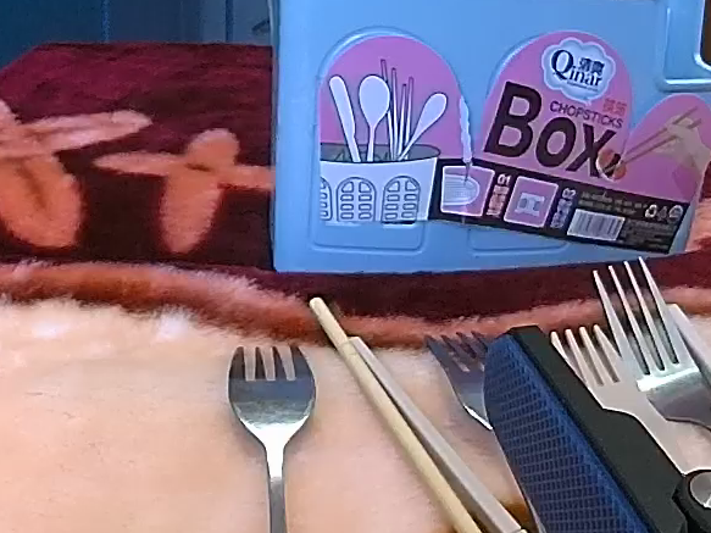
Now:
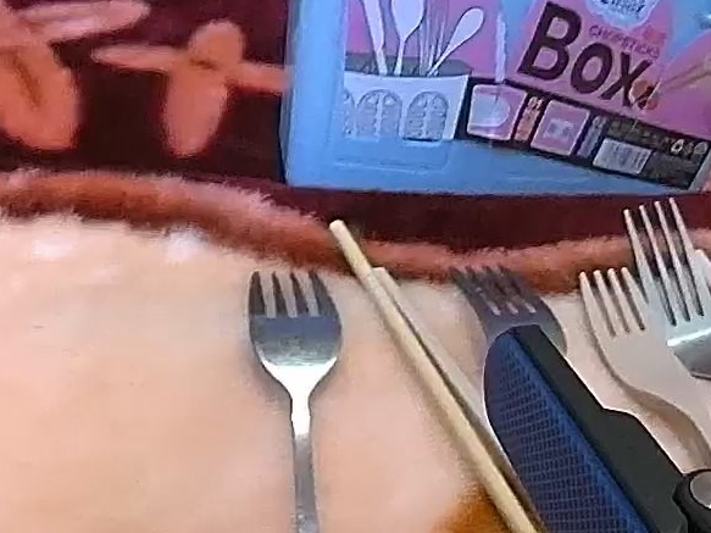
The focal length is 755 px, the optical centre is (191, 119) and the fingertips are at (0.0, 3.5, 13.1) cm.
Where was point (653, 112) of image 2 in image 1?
[621, 180]
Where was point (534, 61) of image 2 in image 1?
[499, 139]
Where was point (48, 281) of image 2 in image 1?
[46, 356]
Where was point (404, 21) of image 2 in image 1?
[372, 110]
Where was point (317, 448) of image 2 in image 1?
[291, 495]
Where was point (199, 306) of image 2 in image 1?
[185, 375]
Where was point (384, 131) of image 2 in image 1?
[362, 215]
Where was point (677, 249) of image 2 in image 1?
[649, 304]
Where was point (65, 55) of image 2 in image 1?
[69, 163]
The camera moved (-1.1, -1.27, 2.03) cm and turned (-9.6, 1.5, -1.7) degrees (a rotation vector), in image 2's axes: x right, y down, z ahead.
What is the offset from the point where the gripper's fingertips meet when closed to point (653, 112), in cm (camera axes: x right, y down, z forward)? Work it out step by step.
In image 1: (621, 180)
Lens distortion: too large to triangulate
Depth by eye ≈ 24.3 cm
Right of the camera ≈ 17.2 cm
Down from the camera ≈ -0.2 cm
Offset = (right, down, depth) − fingertips = (17.2, -0.2, 24.3) − (0.0, 3.5, 13.1) = (17.2, -3.7, 11.2) cm
Between the fingers? no
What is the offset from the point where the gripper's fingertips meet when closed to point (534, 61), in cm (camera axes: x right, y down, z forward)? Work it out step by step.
In image 1: (499, 139)
Lens distortion: too large to triangulate
Depth by eye ≈ 23.5 cm
Right of the camera ≈ 11.6 cm
Down from the camera ≈ -1.9 cm
Offset = (right, down, depth) − fingertips = (11.6, -1.9, 23.5) − (0.0, 3.5, 13.1) = (11.6, -5.4, 10.4) cm
Between the fingers? no
